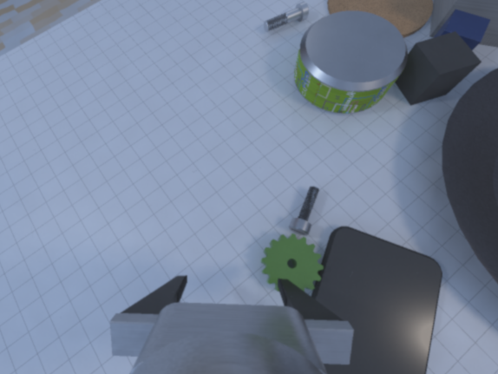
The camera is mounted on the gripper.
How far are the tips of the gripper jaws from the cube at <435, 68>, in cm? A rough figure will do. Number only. 22
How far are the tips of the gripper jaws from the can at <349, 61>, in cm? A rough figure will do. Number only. 19
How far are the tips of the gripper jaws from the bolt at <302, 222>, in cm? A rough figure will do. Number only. 7
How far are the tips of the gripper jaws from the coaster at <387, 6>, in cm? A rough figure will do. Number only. 31
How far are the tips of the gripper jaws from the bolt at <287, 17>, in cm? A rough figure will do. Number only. 26
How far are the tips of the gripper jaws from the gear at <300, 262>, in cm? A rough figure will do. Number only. 5
